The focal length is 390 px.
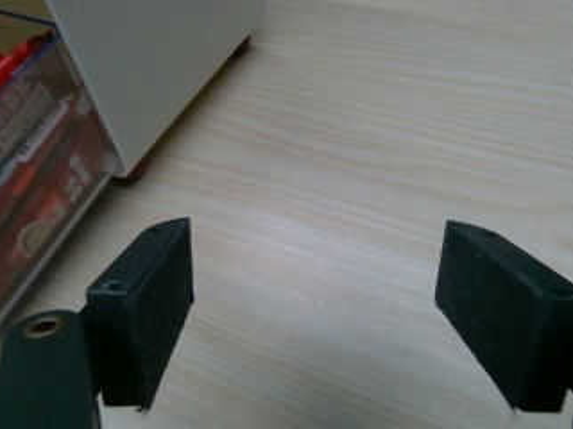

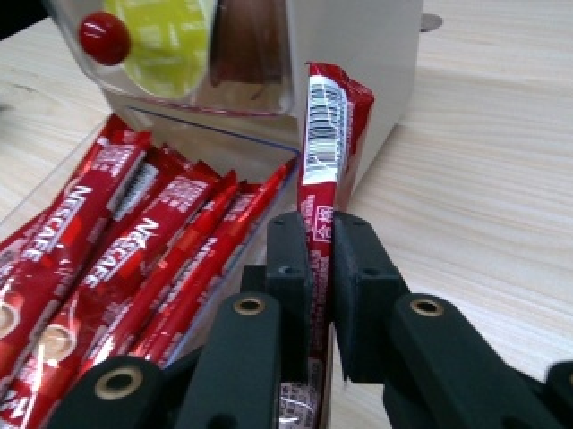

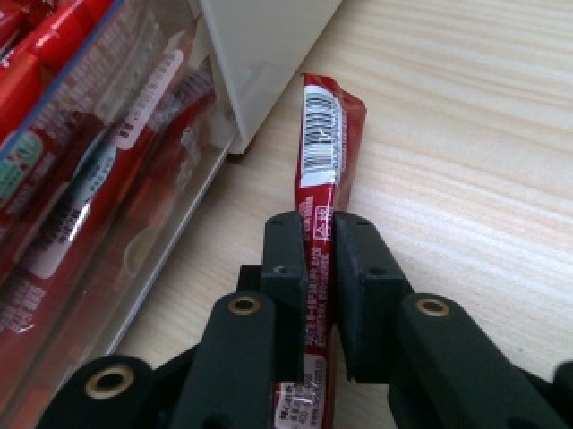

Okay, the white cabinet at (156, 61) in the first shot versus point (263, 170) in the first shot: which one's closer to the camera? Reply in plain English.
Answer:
Of the white cabinet at (156, 61) in the first shot and point (263, 170) in the first shot, the shallower in depth is the white cabinet at (156, 61) in the first shot.
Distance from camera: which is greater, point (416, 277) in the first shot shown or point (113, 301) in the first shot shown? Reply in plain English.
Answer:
Seen from the camera, of point (416, 277) in the first shot shown and point (113, 301) in the first shot shown the further one is point (416, 277) in the first shot shown.
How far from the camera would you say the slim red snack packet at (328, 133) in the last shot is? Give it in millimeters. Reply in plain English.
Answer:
From where the picture was taken, the slim red snack packet at (328, 133) in the last shot is about 101 mm away.
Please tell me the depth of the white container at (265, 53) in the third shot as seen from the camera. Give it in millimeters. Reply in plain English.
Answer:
The distance from the camera to the white container at (265, 53) in the third shot comes out to 109 mm.
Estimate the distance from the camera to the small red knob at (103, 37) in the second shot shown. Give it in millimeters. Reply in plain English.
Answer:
From the look of it, the small red knob at (103, 37) in the second shot shown is 130 mm from the camera.
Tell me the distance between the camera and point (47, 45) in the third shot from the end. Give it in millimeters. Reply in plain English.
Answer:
Along the camera's viewing axis, point (47, 45) in the third shot from the end is 115 mm out.
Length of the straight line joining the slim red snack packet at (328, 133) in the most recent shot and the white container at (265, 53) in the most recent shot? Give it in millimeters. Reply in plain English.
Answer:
The actual distance between the slim red snack packet at (328, 133) in the most recent shot and the white container at (265, 53) in the most recent shot is close to 31 mm.
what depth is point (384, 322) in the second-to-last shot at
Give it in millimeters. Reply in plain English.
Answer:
The estimated depth of point (384, 322) in the second-to-last shot from the camera is 72 mm.
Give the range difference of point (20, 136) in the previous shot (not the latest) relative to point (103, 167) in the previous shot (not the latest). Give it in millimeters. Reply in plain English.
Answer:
The depth of point (20, 136) in the previous shot (not the latest) exceeds that of point (103, 167) in the previous shot (not the latest) by 192 mm.
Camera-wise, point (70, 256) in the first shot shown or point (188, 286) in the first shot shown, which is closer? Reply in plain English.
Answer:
Of point (70, 256) in the first shot shown and point (188, 286) in the first shot shown, nearest the camera position is point (188, 286) in the first shot shown.
